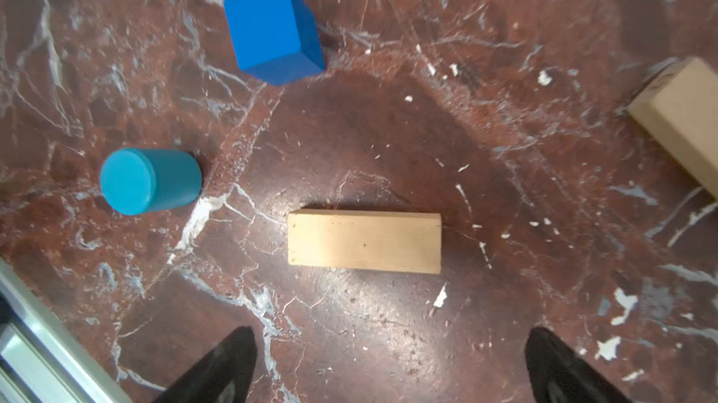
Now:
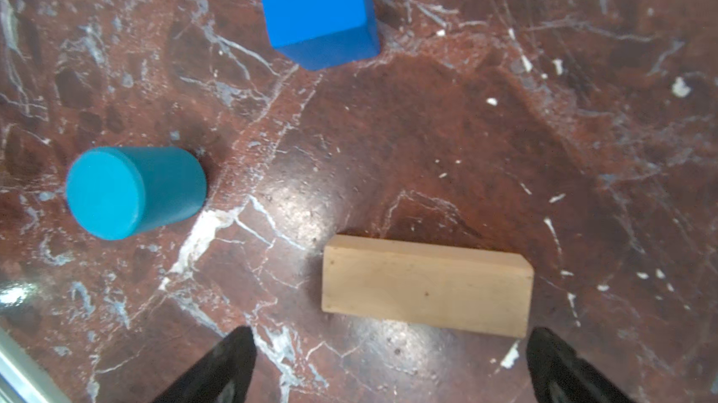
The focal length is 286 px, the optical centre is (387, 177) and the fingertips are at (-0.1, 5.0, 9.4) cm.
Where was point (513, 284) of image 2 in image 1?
[427, 232]
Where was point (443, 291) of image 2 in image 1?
[377, 242]
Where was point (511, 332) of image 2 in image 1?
[429, 270]
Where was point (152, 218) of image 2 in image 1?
[161, 200]
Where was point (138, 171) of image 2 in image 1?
[149, 162]
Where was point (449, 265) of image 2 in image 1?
[379, 221]
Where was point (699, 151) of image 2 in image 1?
[563, 124]
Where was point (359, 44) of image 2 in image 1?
[305, 64]
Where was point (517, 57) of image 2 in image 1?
[424, 65]
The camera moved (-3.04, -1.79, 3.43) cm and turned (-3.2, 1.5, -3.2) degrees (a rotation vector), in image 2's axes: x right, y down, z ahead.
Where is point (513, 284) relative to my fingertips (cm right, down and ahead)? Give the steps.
In image 1: (427, 232)
Lens distortion: small
Corrected for the turn = (427, 232) rotated by (3.2, -1.5, 3.2) degrees = (416, 217)
Disparity in x = 416 - 513 = -97 px
Pixels from centre = 416 - 387 = 29 px
Depth = (focal length * move right - pixels from centre * move ahead) / disparity = (286 * (-3.04) - 29 * 3.43) / (-97) = (-869.44 - 99.47) / (-97) = -968.91 / (-97) = 10.0 cm
Right of the camera ~ 4.4 cm
Down from the camera ~ 3.5 cm
From the fingertips = (right, down, depth) - fingertips = (4.4, 3.5, 10.0) - (-0.1, 5.0, 9.4) = (4.5, -1.5, 0.6) cm
Would the fingertips close on that exact spot? maybe
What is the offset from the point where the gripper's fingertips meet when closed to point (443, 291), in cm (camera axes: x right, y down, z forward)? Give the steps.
In image 1: (377, 242)
Lens distortion: small
Corrected for the turn = (377, 242) rotated by (3.2, -1.5, 3.2) degrees = (367, 225)
Disparity in x = 367 - 443 = -76 px
Pixels from centre = 367 - 387 = -20 px
Depth = (focal length * move right - pixels from centre * move ahead) / disparity = (286 * (-3.04) - (-20) * 3.43) / (-76) = (-869.44 - (-68.6)) / (-76) = -800.84 / (-76) = 10.5 cm
Right of the camera ~ 2.0 cm
Down from the camera ~ 3.9 cm
From the fingertips = (right, down, depth) - fingertips = (2.0, 3.9, 10.5) - (-0.1, 5.0, 9.4) = (2.1, -1.1, 1.1) cm
Would the fingertips close on that exact spot? maybe
